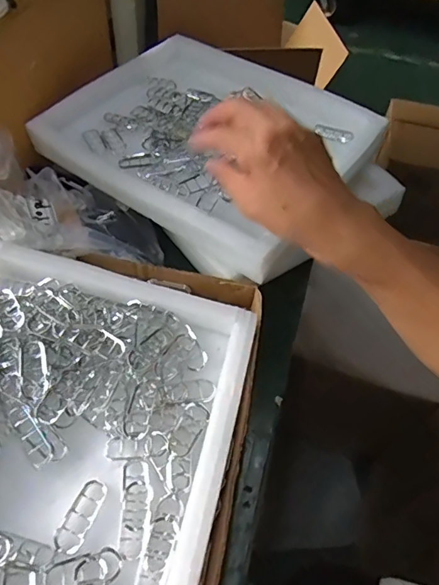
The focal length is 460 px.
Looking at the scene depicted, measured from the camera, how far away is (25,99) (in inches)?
21.58

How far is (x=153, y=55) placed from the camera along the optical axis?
665mm

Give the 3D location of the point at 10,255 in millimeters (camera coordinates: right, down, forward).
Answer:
(-206, -37, 452)

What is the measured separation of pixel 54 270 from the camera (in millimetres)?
455

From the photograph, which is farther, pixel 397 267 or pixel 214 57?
pixel 214 57

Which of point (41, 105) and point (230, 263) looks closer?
point (230, 263)

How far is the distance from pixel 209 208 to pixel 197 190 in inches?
1.28

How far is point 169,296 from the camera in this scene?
451 millimetres

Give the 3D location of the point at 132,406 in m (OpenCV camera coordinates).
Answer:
(-0.075, 0.098, 0.396)

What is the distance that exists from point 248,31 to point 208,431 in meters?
1.250

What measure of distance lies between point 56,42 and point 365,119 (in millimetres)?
397

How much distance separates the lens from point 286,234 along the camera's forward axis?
35.8 centimetres

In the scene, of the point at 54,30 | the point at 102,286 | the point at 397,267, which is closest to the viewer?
the point at 397,267

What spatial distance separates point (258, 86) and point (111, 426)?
0.494 m

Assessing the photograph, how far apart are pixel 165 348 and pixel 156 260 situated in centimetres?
14.2

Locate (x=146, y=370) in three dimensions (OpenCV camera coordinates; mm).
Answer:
(-66, 70, 414)

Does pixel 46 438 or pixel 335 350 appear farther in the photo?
pixel 335 350

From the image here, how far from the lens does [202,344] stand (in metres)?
0.444

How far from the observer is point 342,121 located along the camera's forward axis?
596 mm

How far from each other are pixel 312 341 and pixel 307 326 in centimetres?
3.2

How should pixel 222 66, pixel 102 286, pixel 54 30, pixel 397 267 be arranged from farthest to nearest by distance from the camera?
pixel 222 66 → pixel 54 30 → pixel 102 286 → pixel 397 267

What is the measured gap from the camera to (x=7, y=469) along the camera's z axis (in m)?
0.363

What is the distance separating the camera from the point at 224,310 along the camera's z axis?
1.474 ft
